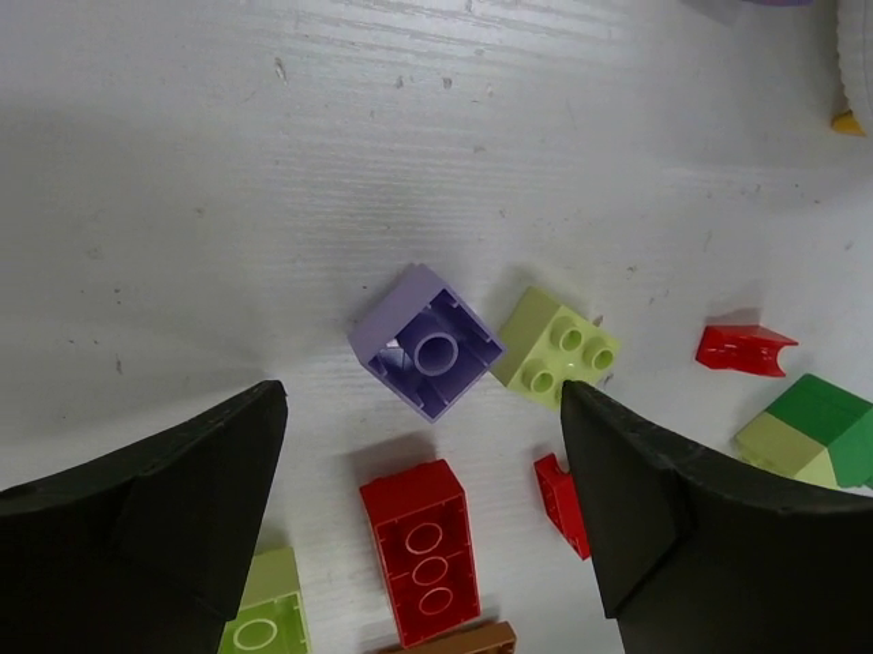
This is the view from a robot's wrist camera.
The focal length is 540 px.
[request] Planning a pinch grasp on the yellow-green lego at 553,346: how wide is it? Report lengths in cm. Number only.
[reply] 3.7
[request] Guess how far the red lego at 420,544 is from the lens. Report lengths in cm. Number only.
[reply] 17.9
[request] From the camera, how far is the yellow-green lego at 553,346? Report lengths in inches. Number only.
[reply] 6.6
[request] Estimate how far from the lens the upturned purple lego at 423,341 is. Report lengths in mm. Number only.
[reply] 147
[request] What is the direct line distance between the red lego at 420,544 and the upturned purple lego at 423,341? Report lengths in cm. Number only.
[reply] 7.6
